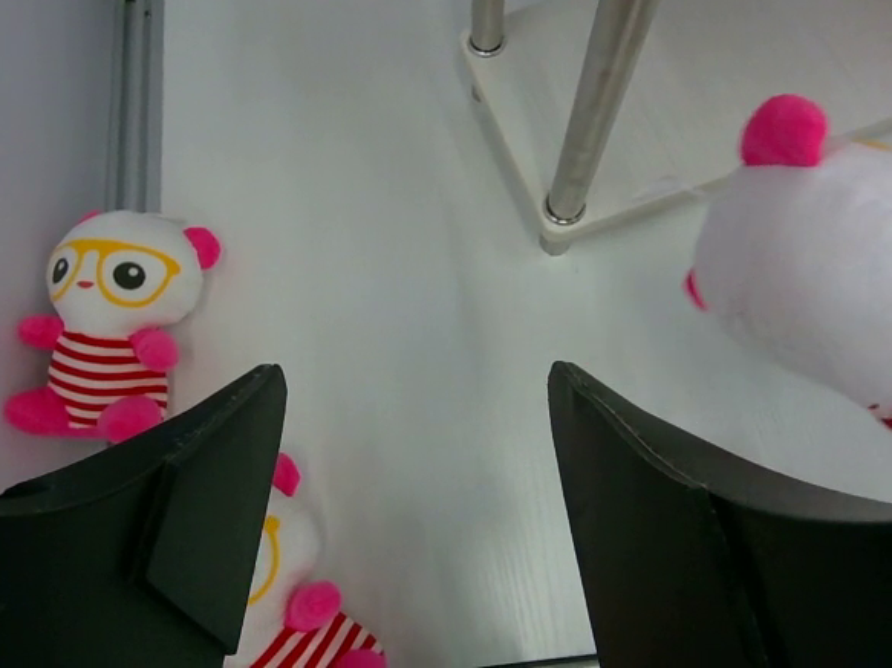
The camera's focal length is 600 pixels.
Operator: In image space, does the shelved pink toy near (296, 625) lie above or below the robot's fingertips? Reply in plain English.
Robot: In the photo, the shelved pink toy near (296, 625) is below the robot's fingertips.
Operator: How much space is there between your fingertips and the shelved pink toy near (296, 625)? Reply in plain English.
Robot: 27.5cm from the fingertips.
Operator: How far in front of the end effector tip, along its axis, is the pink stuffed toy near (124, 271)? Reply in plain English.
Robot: 21.1cm forward.
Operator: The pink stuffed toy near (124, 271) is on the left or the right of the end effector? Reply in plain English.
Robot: Easy: left.
